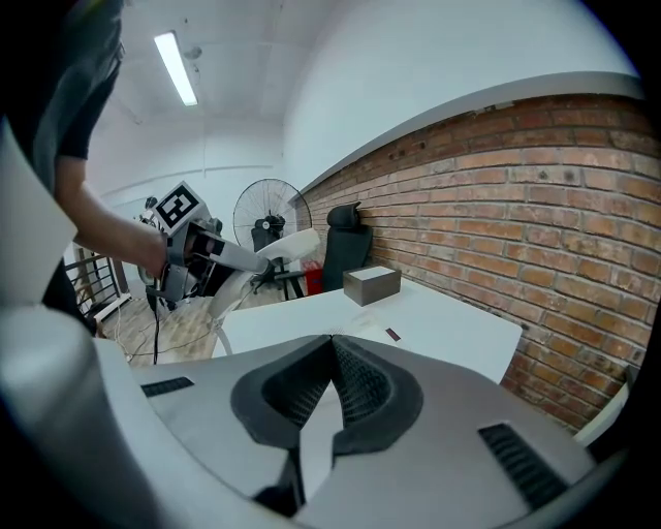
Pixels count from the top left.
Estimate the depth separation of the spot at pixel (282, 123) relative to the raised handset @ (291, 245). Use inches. 88 inches
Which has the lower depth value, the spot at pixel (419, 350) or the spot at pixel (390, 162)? the spot at pixel (419, 350)
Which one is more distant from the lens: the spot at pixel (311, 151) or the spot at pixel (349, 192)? the spot at pixel (311, 151)
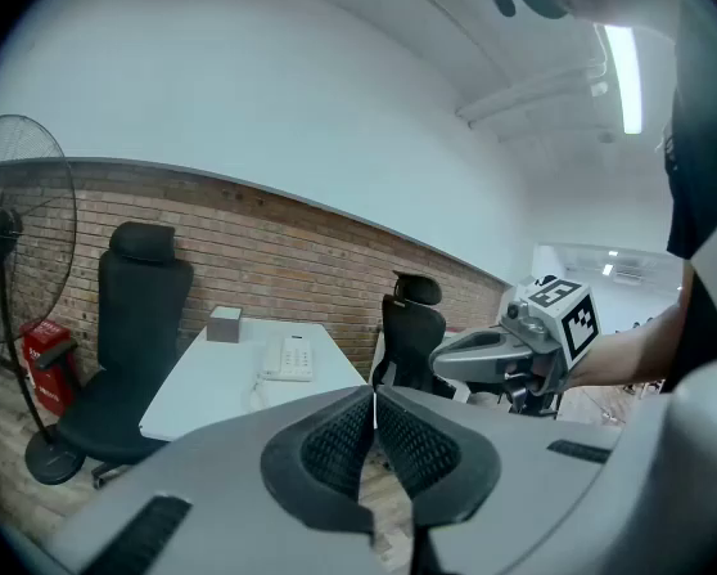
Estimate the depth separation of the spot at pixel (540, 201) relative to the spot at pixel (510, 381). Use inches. 74 inches
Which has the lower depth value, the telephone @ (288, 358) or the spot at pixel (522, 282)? the telephone @ (288, 358)
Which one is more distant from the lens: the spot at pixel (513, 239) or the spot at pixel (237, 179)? the spot at pixel (513, 239)
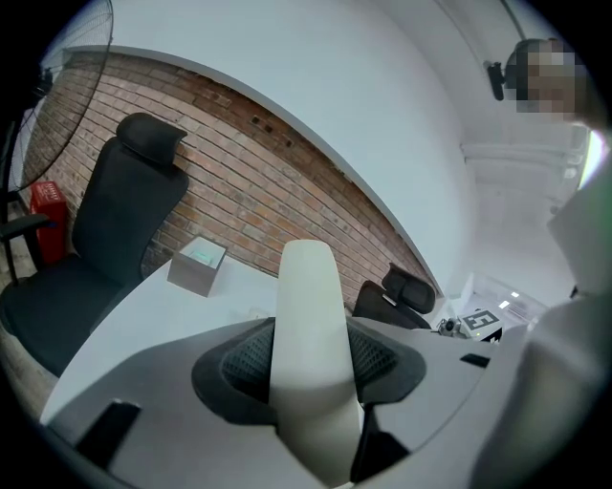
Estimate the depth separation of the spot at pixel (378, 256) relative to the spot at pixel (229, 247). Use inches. 15 inches
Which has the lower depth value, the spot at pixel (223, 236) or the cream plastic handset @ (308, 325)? the cream plastic handset @ (308, 325)
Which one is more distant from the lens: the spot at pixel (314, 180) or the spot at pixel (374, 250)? the spot at pixel (374, 250)
